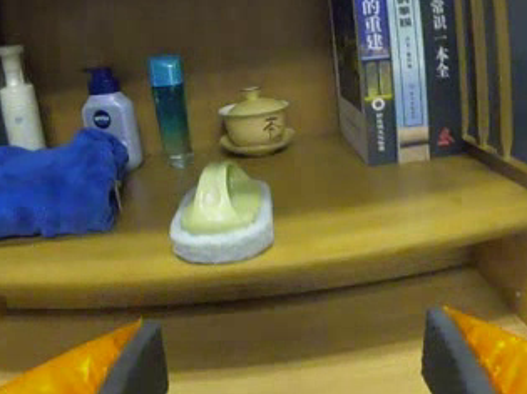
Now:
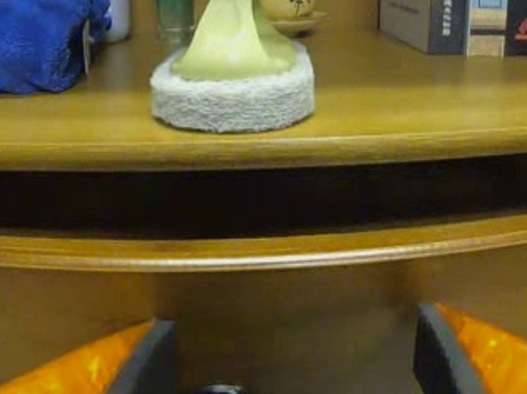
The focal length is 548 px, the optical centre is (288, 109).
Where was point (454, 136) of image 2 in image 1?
[360, 254]
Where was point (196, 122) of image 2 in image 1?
[201, 259]
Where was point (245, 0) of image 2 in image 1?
[223, 172]
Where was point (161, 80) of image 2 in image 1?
[175, 234]
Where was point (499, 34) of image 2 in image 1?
[424, 143]
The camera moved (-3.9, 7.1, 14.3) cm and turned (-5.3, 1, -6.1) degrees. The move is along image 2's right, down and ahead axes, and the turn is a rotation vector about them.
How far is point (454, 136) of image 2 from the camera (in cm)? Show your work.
Same point in image 1: (360, 254)
Lens distortion: too large to triangulate
Estimated depth ≈ 22.7 cm
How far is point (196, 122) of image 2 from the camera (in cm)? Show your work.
Same point in image 1: (201, 259)
Lens distortion: too large to triangulate
Estimated depth ≈ 22.6 cm
